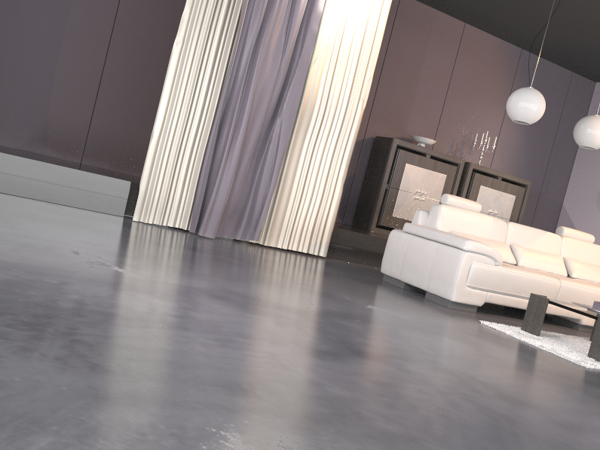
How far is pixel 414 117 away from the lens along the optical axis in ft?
26.1

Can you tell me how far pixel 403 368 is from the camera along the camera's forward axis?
2708 millimetres

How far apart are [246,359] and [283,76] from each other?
149 inches

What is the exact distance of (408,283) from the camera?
213 inches

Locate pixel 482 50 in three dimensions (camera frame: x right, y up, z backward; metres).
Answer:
(2.25, 2.15, -8.25)

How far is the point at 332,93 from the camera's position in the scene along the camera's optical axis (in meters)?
6.05

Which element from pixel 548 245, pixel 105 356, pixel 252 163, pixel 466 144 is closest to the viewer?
pixel 105 356

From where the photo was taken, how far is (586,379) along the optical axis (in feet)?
11.6

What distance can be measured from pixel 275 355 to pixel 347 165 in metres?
4.02

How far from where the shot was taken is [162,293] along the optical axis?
2.95m

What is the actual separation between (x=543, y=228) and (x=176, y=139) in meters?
5.88

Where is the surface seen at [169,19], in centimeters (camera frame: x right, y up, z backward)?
(-126, 197, -638)

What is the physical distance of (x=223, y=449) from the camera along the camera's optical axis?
1.50 m

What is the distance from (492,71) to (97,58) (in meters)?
4.86

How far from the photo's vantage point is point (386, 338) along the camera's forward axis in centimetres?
325

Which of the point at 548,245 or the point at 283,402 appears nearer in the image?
the point at 283,402

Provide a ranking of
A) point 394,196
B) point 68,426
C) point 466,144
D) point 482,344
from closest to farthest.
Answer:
1. point 68,426
2. point 482,344
3. point 394,196
4. point 466,144

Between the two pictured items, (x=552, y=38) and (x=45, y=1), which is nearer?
(x=45, y=1)

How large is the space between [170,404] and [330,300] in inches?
91.5

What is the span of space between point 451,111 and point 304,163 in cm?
294

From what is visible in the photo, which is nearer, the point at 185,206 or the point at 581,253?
the point at 185,206

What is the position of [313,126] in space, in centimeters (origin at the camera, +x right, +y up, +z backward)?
(12, 89, -600)

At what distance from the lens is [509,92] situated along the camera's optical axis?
8584 millimetres
